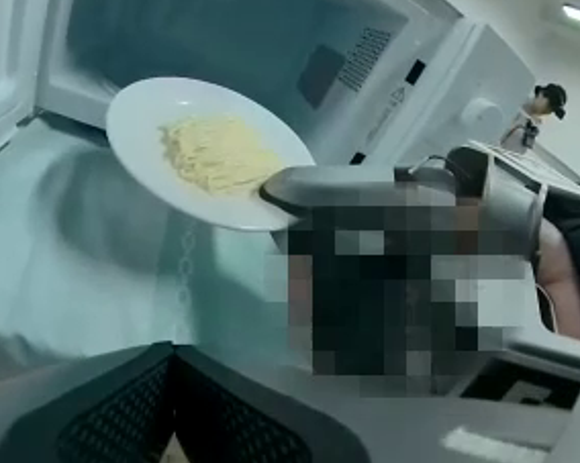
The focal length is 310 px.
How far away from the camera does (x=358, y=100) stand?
0.929 feet

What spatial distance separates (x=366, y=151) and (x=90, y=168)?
0.259 meters

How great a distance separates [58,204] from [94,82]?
149 millimetres

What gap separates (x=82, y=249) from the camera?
16.6 centimetres

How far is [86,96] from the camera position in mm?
215

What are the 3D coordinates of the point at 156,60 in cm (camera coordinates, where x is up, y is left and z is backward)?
(26.3, 18.8, -39.0)

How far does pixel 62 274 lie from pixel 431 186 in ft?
0.715

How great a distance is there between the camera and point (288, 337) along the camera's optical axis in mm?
228

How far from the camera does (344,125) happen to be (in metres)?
0.297

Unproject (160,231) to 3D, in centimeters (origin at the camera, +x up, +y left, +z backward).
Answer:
(-0.1, 9.7, -22.0)

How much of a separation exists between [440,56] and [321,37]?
0.191 m

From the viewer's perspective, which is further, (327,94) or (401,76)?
(327,94)

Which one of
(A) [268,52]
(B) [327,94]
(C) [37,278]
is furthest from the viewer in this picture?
(A) [268,52]

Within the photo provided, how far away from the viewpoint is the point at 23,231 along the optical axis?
14.4 cm

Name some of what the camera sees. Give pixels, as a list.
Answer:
- plate (141, 121)

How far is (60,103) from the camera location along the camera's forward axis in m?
0.208

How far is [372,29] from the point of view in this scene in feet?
0.918

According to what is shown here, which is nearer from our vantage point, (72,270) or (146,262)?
(72,270)
